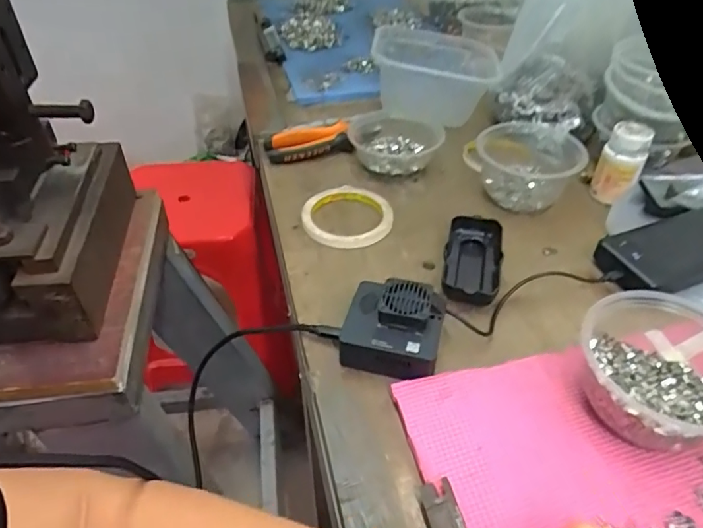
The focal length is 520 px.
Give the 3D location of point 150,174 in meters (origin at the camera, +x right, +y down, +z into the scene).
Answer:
(-0.401, -0.178, 1.046)

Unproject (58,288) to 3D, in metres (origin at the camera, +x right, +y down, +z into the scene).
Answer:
(-0.250, 0.021, 0.447)

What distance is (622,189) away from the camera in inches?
22.74

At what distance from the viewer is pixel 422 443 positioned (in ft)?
1.199

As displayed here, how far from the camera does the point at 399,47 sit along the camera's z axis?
0.778 meters

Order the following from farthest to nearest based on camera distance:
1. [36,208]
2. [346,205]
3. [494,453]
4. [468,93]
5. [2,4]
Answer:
1. [468,93]
2. [346,205]
3. [36,208]
4. [2,4]
5. [494,453]

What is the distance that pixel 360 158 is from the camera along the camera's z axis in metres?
0.637

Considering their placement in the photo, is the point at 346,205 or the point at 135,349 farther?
the point at 346,205

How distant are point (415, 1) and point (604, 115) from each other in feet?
1.635

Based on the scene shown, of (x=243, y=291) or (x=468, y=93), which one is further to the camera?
(x=243, y=291)

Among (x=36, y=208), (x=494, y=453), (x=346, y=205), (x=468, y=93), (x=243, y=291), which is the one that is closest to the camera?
(x=494, y=453)

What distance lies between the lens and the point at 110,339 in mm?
489

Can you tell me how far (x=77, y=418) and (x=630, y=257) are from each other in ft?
1.781

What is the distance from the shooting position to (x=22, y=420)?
47.3 centimetres

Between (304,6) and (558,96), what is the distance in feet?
1.944

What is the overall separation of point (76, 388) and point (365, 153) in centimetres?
39.3

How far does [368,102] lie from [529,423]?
517mm

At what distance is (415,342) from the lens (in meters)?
0.408

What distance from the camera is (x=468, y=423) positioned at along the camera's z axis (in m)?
0.377

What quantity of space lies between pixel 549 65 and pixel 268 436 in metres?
0.762

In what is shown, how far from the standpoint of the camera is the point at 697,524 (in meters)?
0.324

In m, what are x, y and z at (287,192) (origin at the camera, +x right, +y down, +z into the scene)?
(-0.072, -0.080, 0.583)

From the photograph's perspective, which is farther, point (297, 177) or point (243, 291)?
point (243, 291)
